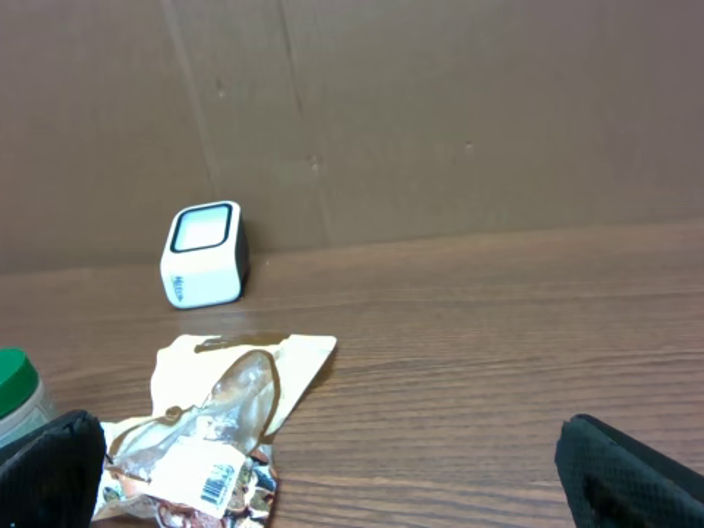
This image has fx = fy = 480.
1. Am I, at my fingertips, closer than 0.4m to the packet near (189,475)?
Yes.
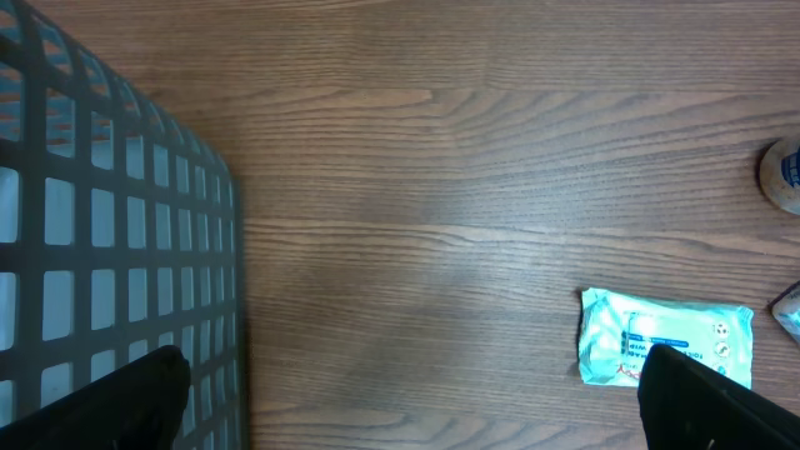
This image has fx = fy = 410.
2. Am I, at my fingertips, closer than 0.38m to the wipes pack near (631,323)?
Yes.
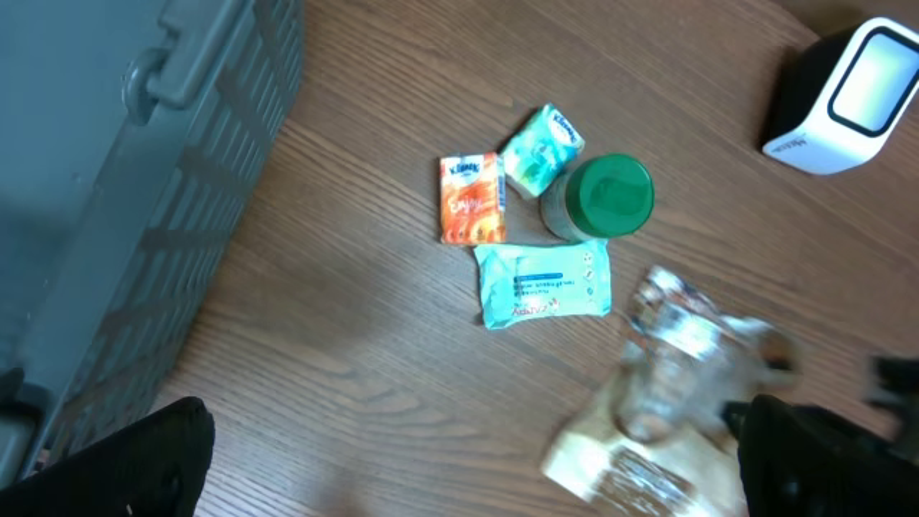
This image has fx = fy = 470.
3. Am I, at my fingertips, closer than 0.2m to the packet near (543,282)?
No.
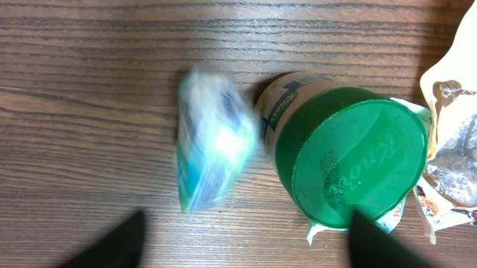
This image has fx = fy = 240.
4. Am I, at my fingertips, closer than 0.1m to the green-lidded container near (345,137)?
Yes.
